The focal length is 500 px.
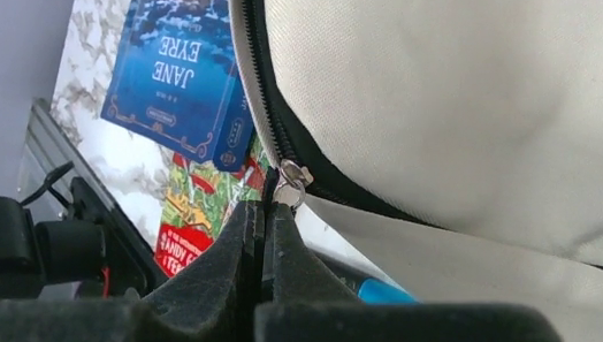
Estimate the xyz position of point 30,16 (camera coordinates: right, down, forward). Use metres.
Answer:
(-0.351, -0.200, 0.624)

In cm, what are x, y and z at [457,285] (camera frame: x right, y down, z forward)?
(6.2, 4.5, 20.1)

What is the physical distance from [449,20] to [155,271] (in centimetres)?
35.8

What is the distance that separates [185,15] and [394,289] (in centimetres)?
23.1

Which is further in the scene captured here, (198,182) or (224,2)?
(198,182)

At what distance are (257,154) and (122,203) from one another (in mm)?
232

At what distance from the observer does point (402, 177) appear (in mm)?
200

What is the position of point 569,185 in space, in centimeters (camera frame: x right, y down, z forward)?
(9.5, 0.5, 18.1)

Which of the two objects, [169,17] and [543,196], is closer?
[543,196]

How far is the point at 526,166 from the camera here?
7.42 inches

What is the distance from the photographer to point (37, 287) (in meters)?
0.448

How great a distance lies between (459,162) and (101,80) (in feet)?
1.482

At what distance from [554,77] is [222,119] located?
188 mm

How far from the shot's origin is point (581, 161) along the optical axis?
17.8 cm

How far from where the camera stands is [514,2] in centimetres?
18.5

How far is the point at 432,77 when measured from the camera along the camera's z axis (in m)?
0.192

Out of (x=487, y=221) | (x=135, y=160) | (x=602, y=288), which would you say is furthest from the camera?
(x=135, y=160)

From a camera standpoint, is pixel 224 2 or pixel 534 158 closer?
pixel 534 158

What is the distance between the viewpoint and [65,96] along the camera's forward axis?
61.0 centimetres

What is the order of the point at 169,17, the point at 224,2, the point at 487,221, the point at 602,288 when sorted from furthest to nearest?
the point at 169,17 > the point at 224,2 > the point at 487,221 > the point at 602,288

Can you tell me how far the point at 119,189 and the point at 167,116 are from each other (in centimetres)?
18.9

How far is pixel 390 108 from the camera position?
0.198 meters

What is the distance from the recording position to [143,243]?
47.6 cm
